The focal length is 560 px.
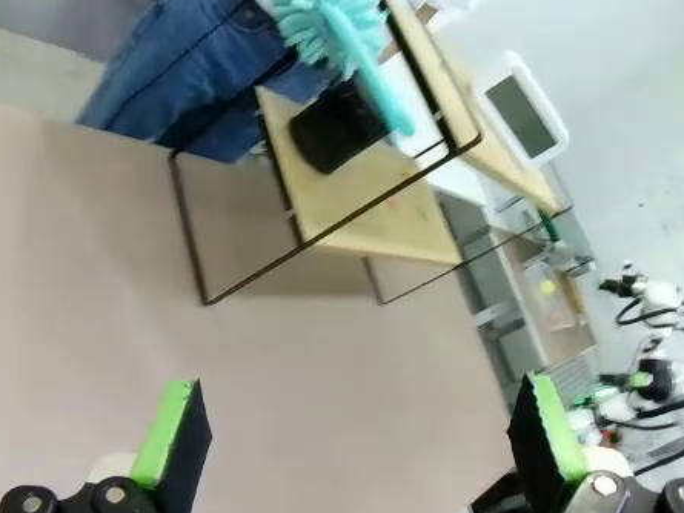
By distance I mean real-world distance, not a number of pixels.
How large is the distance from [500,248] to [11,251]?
1920 mm

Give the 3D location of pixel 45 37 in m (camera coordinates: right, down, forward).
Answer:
(-1.027, -0.749, 1.635)

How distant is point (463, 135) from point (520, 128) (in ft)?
0.660

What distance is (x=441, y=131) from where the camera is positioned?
0.471 meters

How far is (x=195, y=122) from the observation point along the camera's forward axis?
97.8 centimetres

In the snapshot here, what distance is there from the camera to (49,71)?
1611mm

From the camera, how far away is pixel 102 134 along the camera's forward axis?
602 millimetres

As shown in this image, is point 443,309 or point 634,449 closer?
point 443,309

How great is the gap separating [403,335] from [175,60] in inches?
24.29

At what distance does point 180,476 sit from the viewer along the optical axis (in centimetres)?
11.0

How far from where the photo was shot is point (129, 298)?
54.4cm

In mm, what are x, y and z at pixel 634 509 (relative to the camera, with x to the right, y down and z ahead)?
(54, 47, 86)

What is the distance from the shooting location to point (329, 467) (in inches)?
26.57

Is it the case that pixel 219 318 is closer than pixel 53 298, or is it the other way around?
pixel 53 298

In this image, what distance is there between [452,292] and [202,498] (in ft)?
2.752

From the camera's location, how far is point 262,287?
72.6 centimetres

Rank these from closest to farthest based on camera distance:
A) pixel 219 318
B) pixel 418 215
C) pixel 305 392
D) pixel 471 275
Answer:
pixel 219 318 < pixel 305 392 < pixel 418 215 < pixel 471 275
